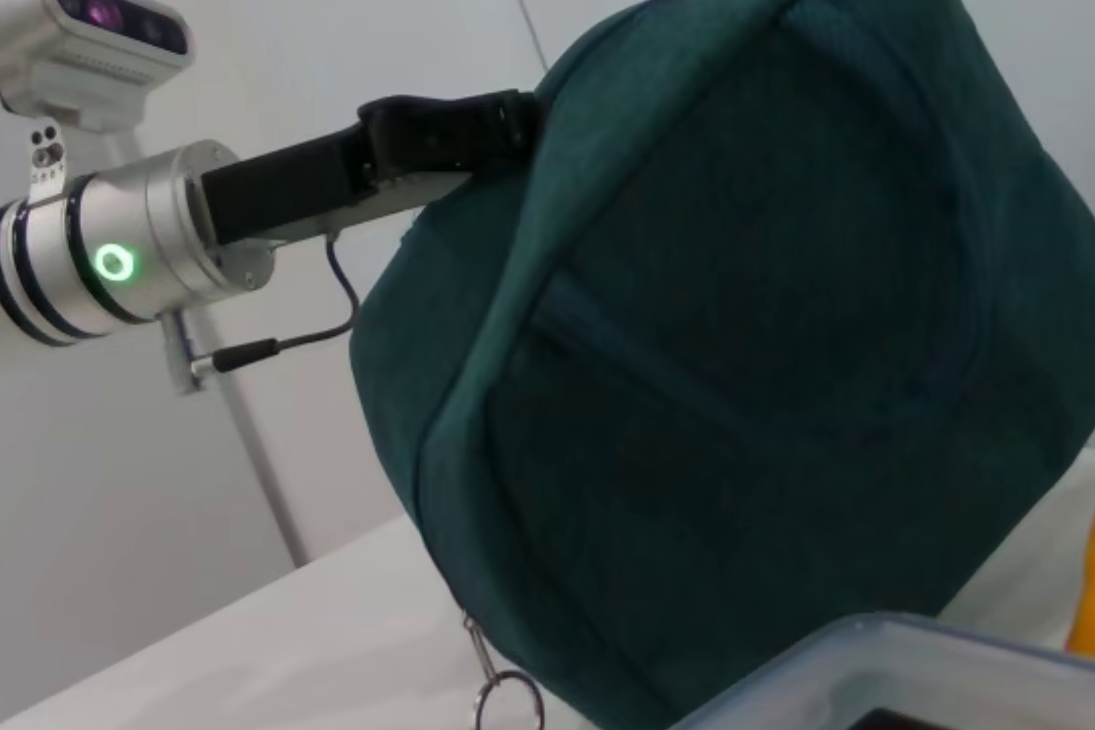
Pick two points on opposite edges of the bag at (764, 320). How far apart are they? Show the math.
True size ≈ 21.1 cm
Opposite edges: (422, 533), (1044, 147)
Apparent size = √((1044 - 422)² + (533 - 147)²) = 732 px
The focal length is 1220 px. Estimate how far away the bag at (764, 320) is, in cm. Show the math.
Depth = focal length × true size / apparent size = 1220 × 21.1 / 732 = 35.2 cm
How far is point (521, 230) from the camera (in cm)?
33.0
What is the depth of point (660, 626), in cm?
35.4
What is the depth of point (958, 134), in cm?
33.1
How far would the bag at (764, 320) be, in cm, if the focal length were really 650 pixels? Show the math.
Depth = focal length × true size / apparent size = 650 × 21.1 / 732 = 18.7 cm
